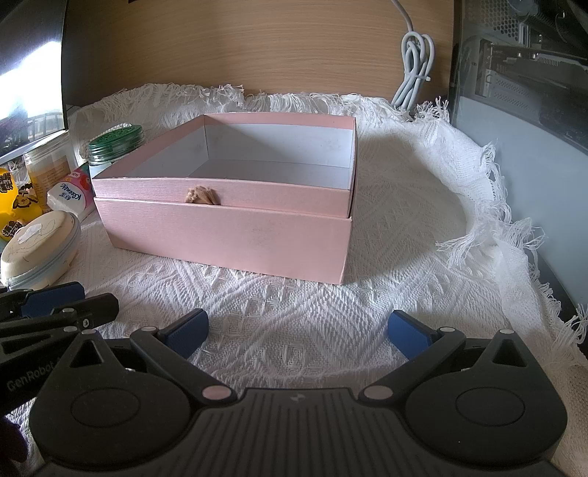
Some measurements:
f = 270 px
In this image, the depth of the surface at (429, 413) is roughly 47 millimeters.
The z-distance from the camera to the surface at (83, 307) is 116 millimeters.
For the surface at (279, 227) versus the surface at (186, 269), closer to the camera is the surface at (279, 227).
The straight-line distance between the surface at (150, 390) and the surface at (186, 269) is 140 millimeters.
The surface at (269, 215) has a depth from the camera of 150 millimeters.
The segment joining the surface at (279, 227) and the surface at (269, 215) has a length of 9 millimeters.
